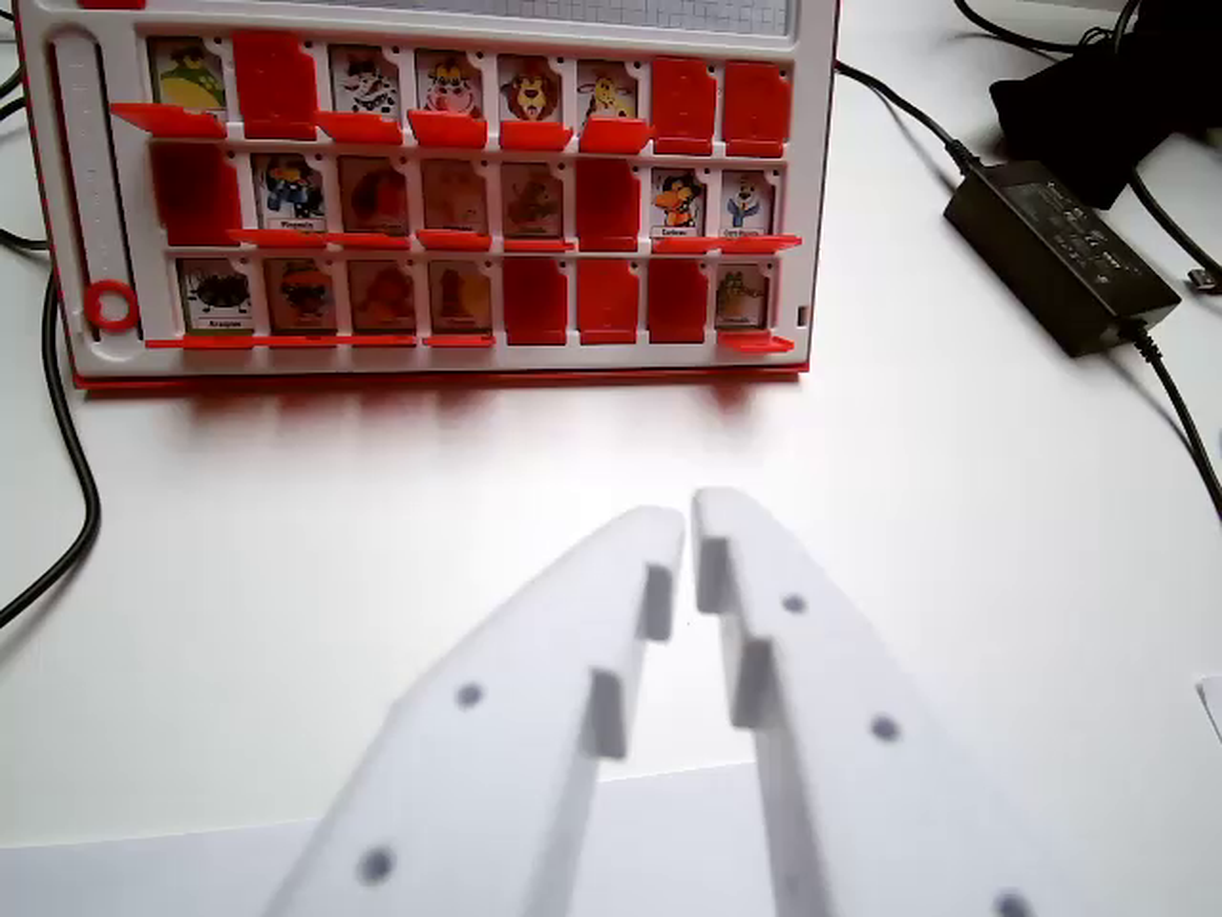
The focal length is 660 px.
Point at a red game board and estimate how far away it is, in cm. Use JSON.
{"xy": [440, 182], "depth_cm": 26.6}
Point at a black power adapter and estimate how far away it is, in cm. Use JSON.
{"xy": [1060, 249], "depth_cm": 35.2}
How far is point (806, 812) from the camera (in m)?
0.05
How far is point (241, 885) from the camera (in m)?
0.18
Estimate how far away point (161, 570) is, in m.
0.23
